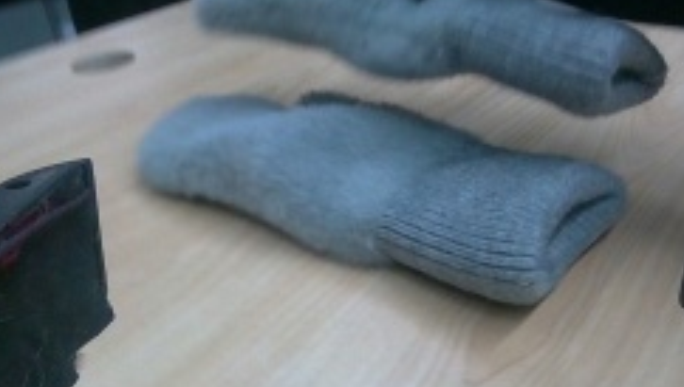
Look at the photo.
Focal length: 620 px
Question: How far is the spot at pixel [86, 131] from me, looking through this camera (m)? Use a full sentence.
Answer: In camera coordinates, the spot at pixel [86, 131] has a depth of 0.374 m.

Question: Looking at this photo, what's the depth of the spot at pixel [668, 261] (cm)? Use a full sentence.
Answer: In camera coordinates, the spot at pixel [668, 261] has a depth of 23.1 cm.

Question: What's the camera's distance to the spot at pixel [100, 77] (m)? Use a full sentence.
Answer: From where the picture was taken, the spot at pixel [100, 77] is about 0.456 m away.

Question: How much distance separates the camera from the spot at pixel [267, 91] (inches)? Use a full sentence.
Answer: The spot at pixel [267, 91] is at a depth of 16.0 in.

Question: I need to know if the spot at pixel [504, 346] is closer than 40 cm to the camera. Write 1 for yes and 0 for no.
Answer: 1

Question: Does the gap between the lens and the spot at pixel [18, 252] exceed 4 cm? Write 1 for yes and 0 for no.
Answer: 1

